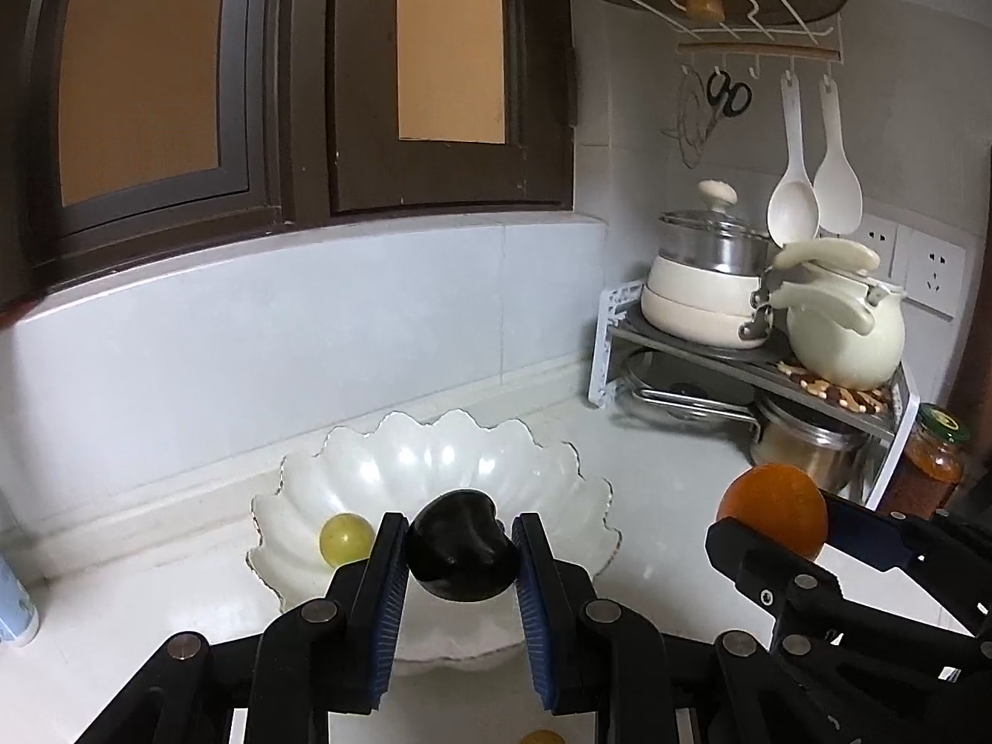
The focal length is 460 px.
The wrinkled dark fruit at column 458, row 549 doesn't move, so does the scalloped white bowl at column 392, row 469 have to travel farther from the camera or closer to the camera to get to it?
Answer: closer
Based on the photo, is the wrinkled dark fruit at column 458, row 549 narrow enough to grip with fingers that open to 50 mm? Yes or no?
Answer: yes
